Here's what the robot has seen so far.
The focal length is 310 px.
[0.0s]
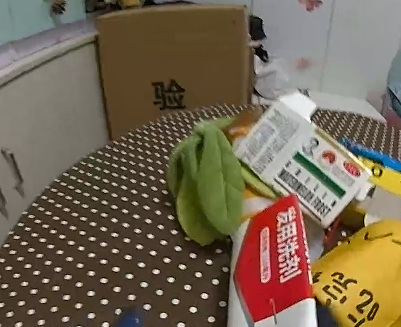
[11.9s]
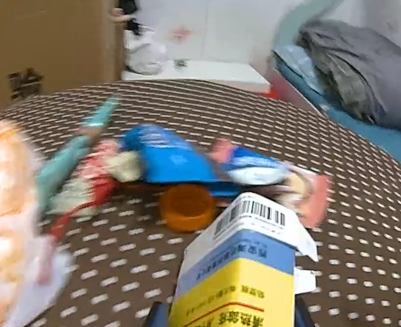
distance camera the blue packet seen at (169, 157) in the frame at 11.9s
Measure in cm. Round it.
16 centimeters
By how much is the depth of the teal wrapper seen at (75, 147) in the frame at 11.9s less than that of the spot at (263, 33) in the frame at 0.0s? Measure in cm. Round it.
116 centimeters
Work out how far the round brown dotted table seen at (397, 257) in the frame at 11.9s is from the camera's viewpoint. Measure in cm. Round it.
17 centimeters
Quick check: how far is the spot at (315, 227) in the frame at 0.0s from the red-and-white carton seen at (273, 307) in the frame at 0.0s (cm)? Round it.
9 centimeters
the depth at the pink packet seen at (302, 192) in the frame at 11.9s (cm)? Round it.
19 centimeters
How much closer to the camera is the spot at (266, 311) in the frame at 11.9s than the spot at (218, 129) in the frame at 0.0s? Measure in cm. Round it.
11 centimeters
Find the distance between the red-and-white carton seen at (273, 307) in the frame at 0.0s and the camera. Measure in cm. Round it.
10 centimeters
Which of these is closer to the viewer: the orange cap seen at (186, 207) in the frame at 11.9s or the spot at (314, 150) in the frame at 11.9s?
the orange cap seen at (186, 207) in the frame at 11.9s
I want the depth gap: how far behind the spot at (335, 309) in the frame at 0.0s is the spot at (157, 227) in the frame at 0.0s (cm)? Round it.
11 centimeters
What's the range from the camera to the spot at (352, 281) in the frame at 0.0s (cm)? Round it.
12 centimeters
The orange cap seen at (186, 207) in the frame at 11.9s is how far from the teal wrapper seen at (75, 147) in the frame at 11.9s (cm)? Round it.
9 centimeters
